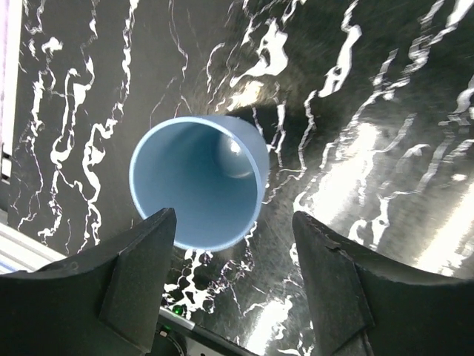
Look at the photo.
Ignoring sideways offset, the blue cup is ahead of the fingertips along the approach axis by 8.4 centimetres.
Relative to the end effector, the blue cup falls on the left.
